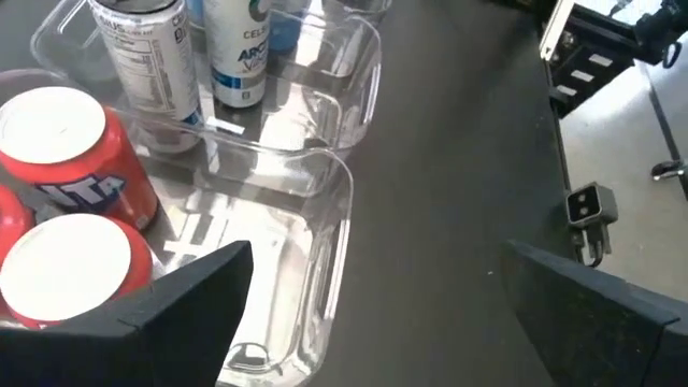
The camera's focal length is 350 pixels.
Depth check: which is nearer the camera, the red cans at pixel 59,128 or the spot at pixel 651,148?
red cans at pixel 59,128
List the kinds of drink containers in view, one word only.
Cans
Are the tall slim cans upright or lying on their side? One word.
Upright
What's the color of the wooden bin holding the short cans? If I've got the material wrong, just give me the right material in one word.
Plastic
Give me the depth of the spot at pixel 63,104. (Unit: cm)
20
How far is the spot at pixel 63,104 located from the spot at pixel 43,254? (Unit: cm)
9
